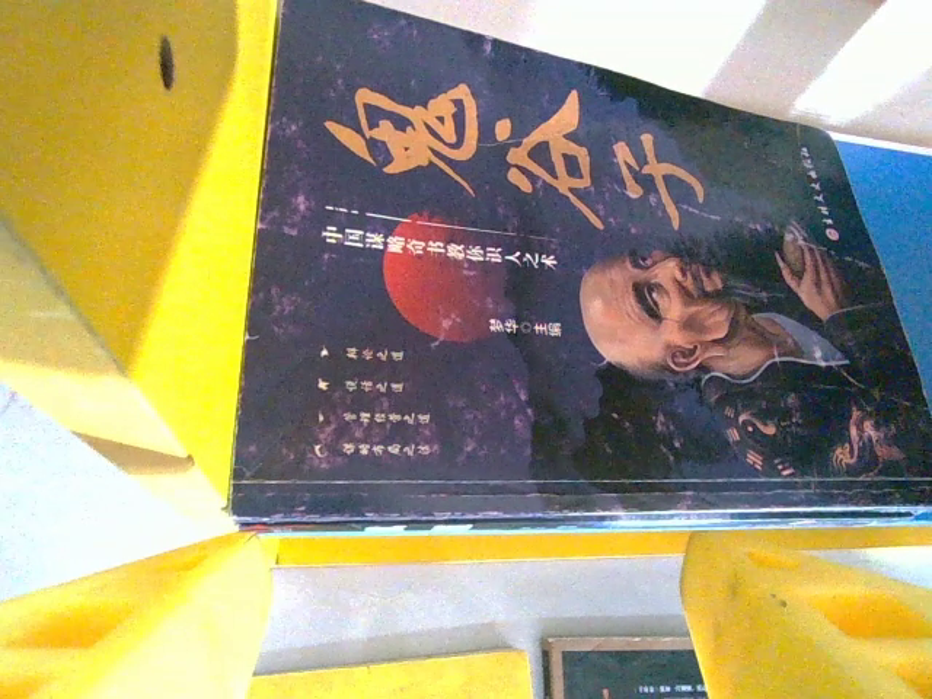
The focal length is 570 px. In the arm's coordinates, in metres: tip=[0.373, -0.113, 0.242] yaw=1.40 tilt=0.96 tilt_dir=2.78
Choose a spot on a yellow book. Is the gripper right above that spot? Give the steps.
Yellow book: at (476, 676)
Where the gripper would land: (364, 620)
Gap right in the picture: about 0.054 m
Gap up in the picture: about -0.025 m
Picture right, in the arm's axes = (cos(yaw), sin(yaw)) = (cos(1.40), sin(1.40)) = (0.170, 0.985)
Picture up, in the arm's axes = (-sin(yaw), cos(yaw)) = (-0.985, 0.170)
Move = gap right * picture right + gap up * picture up = 0.054 * (0.170, 0.985) + (-0.025) * (-0.985, 0.170) = (0.034, 0.049) m
Goal = tip + move = (0.373, -0.113) + (0.034, 0.049) = (0.407, -0.064) m
Distance to move = sqrt(0.034^2 + 0.049^2) = 0.060 m
Lined up (within 0.02 m)? 0.060 >= 0.02, so no
